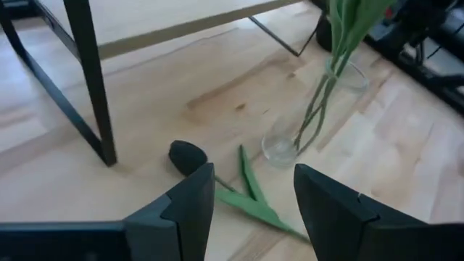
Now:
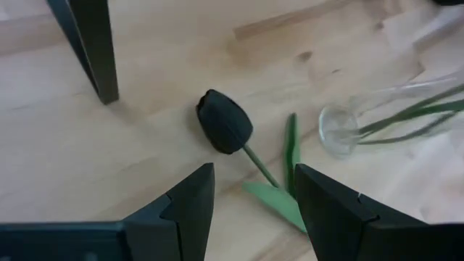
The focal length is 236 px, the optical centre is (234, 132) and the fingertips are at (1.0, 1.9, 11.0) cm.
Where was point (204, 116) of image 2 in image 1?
[174, 157]
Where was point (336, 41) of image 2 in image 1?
[261, 93]
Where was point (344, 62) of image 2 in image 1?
[271, 104]
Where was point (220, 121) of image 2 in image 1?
[182, 155]
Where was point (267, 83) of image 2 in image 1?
[216, 130]
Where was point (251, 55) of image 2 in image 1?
[201, 116]
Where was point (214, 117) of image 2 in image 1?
[178, 154]
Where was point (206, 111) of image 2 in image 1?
[174, 153]
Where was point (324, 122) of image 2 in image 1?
[266, 145]
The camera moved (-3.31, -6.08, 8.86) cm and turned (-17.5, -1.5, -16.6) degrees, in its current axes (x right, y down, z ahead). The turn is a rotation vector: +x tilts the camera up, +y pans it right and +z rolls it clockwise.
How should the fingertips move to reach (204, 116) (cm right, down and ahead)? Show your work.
In image 1: (174, 157)
Lens distortion: small
Corrected for the turn = (174, 157) rotated by (17.5, 1.5, 16.6) degrees = (185, 67)
Disparity in y = 67 - 116 = -49 px
Pixels from centre = 67 - 132 = -65 px
Depth = (focal length * move down - pixels from centre * move ahead) / disparity = (236 * (-6.08) - (-65) * 8.86) / (-49) = (-1434.88 - (-575.9)) / (-49) = -858.98 / (-49) = 17.5 cm
Right of the camera = (x - centre x) * depth / focal length = (204 - 234) * 17.5 / 236 = -2.2 cm
Down from the camera = (y - centre y) * depth / focal length = (116 - 132) * 17.5 / 236 = -1.2 cm
From the fingertips = (right, down, depth) - fingertips = (-2.2, -1.2, 17.5) - (1.0, 1.9, 11.0) = (-3.2, -3.1, 6.5) cm
Between the fingers? no
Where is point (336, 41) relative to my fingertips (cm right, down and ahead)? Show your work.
In image 1: (261, 93)
Lens distortion: small
Corrected for the turn = (261, 93) rotated by (17.5, 1.5, 16.6) degrees = (292, 25)
Disparity in x = 292 - 336 = -44 px
Pixels from centre = 292 - 234 = 58 px
Depth = (focal length * move right - pixels from centre * move ahead) / disparity = (236 * (-3.31) - 58 * 8.86) / (-44) = (-781.16 - 513.88) / (-44) = -1295.04 / (-44) = 29.4 cm
Right of the camera ≈ 12.9 cm
Down from the camera ≈ -11.5 cm
From the fingertips = (right, down, depth) - fingertips = (12.9, -11.5, 29.4) - (1.0, 1.9, 11.0) = (11.9, -13.4, 18.4) cm
Between the fingers? no
